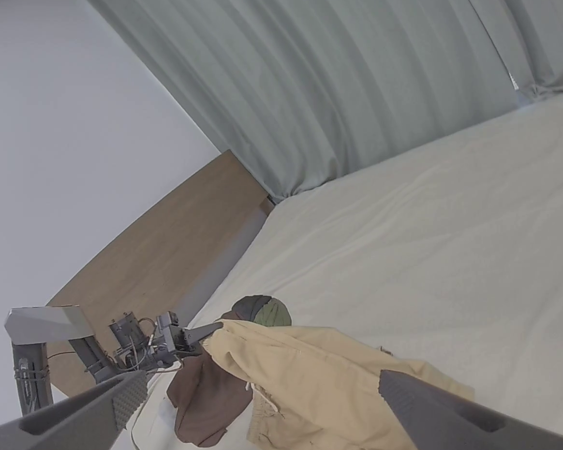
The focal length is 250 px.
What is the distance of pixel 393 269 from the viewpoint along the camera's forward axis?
1.897ft

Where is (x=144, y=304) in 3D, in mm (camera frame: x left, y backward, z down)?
(568, -921, 326)

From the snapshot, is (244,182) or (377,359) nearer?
(377,359)

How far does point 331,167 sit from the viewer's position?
1.36 meters

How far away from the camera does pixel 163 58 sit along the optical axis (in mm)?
1263

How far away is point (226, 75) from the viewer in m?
1.26

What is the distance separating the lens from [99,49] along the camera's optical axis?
1142 millimetres

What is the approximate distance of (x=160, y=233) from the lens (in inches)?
42.49

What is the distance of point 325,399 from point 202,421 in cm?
36.1

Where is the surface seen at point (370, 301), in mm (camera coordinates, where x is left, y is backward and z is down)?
(-205, -543, 171)

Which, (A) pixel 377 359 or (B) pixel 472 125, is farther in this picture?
(B) pixel 472 125

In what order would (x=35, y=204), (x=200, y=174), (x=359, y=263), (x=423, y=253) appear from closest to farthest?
1. (x=423, y=253)
2. (x=359, y=263)
3. (x=35, y=204)
4. (x=200, y=174)

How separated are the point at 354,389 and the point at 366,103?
116.7cm

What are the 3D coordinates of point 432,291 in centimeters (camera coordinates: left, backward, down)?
(-30.9, -45.9, 12.8)

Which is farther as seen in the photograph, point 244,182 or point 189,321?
point 244,182

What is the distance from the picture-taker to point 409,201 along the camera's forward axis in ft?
2.53

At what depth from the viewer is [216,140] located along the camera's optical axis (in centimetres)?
152.8

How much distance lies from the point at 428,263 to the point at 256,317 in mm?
476

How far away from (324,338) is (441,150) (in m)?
0.92

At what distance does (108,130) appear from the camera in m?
1.09

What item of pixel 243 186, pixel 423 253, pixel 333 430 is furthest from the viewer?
pixel 243 186

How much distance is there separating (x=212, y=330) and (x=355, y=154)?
45.24 inches

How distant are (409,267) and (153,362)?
0.58 metres
